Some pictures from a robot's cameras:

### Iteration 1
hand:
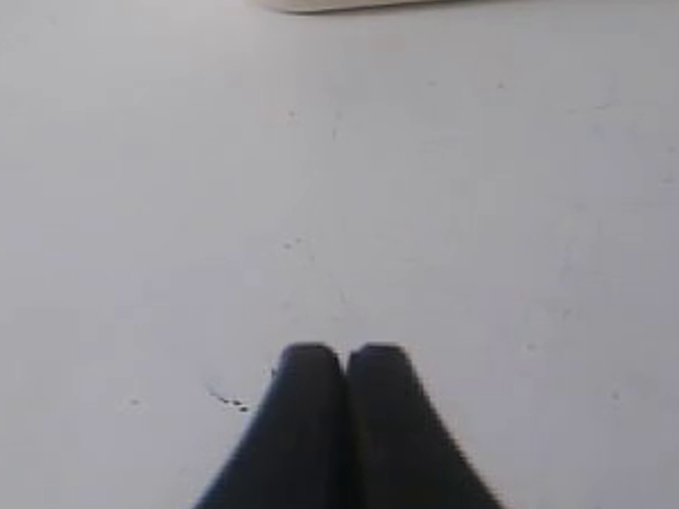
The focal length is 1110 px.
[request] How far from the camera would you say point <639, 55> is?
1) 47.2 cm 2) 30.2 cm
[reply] 1
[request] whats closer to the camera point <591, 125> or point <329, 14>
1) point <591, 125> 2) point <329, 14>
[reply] 1
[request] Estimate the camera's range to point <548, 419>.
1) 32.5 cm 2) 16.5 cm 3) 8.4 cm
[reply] 1
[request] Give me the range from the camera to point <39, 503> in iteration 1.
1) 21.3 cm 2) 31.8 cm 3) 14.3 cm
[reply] 2

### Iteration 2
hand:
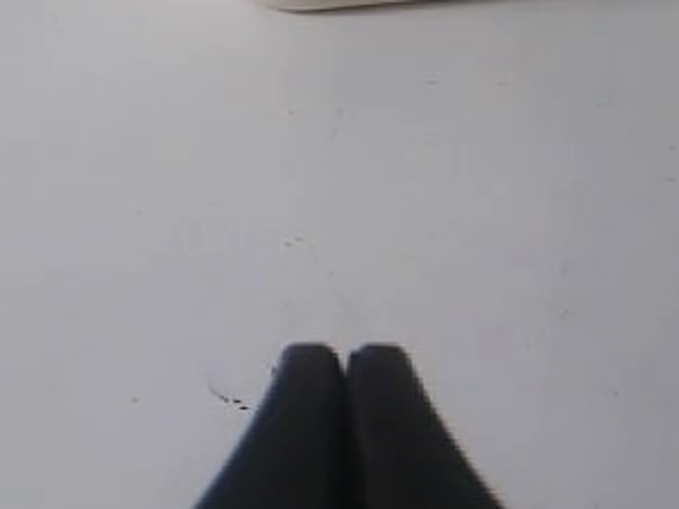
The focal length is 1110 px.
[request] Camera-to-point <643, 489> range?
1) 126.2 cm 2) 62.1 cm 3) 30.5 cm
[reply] 3
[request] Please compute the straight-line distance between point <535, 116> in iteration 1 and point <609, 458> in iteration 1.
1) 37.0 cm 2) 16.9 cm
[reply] 2
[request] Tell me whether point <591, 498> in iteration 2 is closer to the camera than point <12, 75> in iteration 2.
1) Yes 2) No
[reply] 1
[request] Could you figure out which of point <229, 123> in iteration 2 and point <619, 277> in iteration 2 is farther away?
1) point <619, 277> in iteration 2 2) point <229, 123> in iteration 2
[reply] 2
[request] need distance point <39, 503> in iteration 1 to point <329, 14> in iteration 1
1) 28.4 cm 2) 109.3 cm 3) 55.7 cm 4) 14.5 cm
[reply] 1
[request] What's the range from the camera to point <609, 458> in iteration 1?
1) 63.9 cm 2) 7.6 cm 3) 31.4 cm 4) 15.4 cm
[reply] 3
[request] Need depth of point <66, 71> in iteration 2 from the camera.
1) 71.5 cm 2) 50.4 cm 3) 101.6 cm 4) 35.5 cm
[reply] 2
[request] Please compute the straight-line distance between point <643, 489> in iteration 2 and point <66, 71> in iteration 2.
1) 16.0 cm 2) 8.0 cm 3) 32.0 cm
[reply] 3
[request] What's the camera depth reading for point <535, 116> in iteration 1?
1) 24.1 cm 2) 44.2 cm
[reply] 2
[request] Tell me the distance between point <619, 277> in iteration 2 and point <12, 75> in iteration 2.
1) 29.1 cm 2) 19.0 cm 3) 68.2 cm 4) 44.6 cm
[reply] 1
